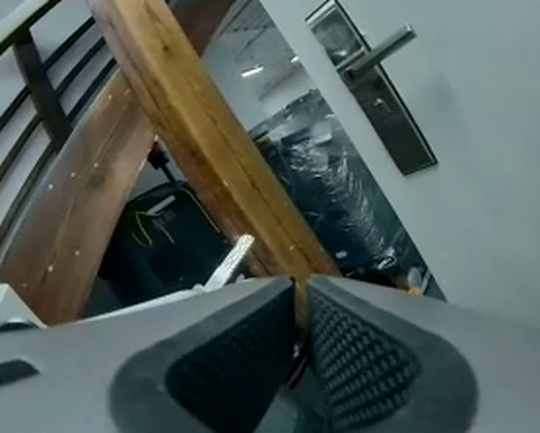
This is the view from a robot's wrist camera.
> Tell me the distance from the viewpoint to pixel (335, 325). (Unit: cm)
Roughly 9.8 cm from the viewpoint.
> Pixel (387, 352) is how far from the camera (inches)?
Close to 3.0 in.
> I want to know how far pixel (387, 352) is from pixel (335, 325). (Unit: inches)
Roughly 1.0 in.
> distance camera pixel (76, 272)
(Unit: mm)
Roughly 612 mm from the viewpoint.
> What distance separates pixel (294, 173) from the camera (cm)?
Estimated at 121.4 cm.
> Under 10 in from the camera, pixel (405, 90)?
no
